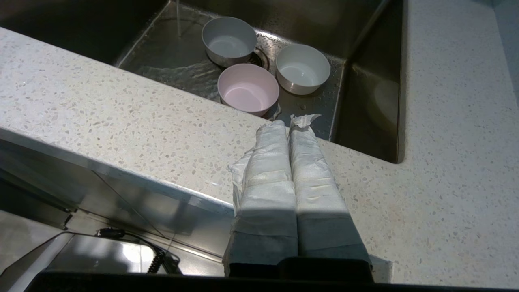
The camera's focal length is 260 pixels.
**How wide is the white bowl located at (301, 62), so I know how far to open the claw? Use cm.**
12.1

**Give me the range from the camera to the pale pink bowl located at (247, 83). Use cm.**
55.8

